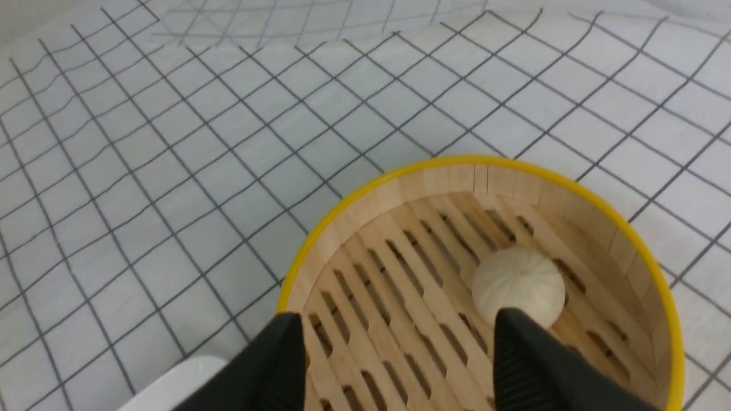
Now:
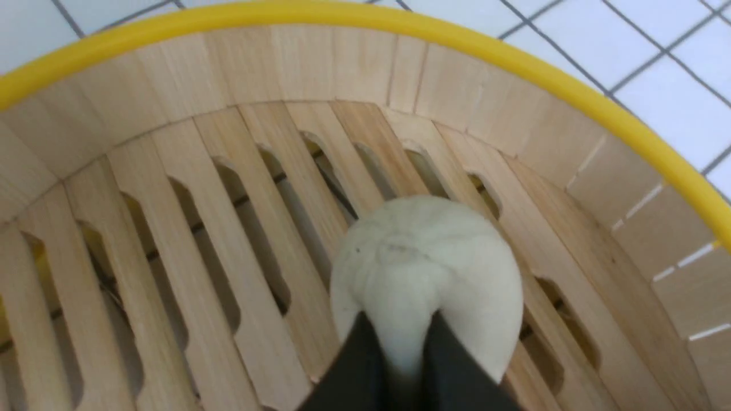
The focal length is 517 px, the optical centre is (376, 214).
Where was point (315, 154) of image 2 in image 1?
[443, 217]
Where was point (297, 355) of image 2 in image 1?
[450, 302]
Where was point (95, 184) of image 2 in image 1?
[355, 244]
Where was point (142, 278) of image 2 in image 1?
[381, 279]
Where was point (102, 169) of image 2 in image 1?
[357, 237]
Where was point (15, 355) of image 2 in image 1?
[339, 312]
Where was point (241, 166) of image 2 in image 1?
[412, 229]
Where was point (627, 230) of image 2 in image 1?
[590, 231]
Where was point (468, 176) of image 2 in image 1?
[516, 217]
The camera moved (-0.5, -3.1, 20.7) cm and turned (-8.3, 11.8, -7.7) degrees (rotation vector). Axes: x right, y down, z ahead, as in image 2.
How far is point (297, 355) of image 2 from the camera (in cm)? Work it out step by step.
Match in image 1: (450, 302)
Lens distortion: small
Corrected for the turn = (450, 302) rotated by (8.3, -11.8, 7.7) degrees = (336, 228)
Disparity in y = 228 - 355 = -127 px
Pixels from centre = 228 - 214 = 14 px
Depth = (focal length * move down - pixels from centre * move ahead) / disparity = (517 * (-3.1) - 14 * 20.7) / (-127) = (-1602.7 - 289.8) / (-127) = -1892.5 / (-127) = 14.9 cm
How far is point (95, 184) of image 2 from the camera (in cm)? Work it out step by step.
Match in image 1: (355, 244)
Lens distortion: small
Corrected for the turn = (355, 244) rotated by (8.3, -11.8, 7.7) degrees = (247, 158)
Disparity in x = 247 - 95 = 152 px
Pixels from centre = 247 - 376 = -129 px
Depth = (focal length * move right - pixels from centre * move ahead) / disparity = (517 * (-0.5) - (-129) * 20.7) / 152 = (-258.5 - (-2670.3)) / 152 = 2411.8 / 152 = 15.9 cm
